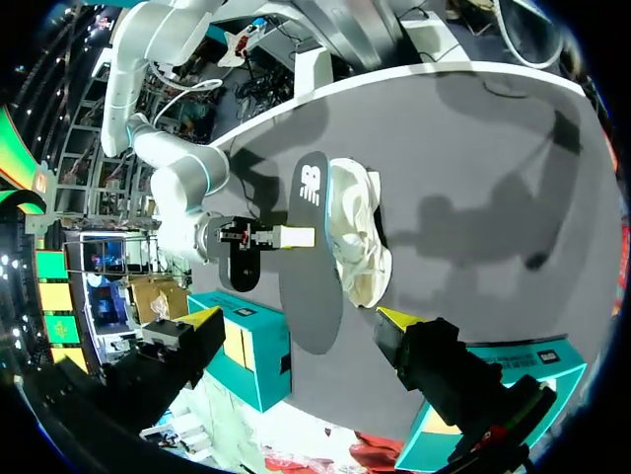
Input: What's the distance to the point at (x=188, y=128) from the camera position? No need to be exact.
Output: Estimated at 210 centimetres.
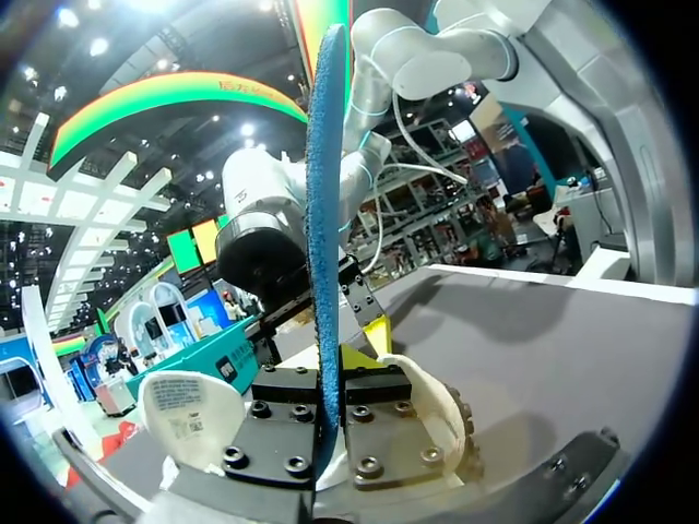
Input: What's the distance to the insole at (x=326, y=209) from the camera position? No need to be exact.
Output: Estimated at 7 centimetres.
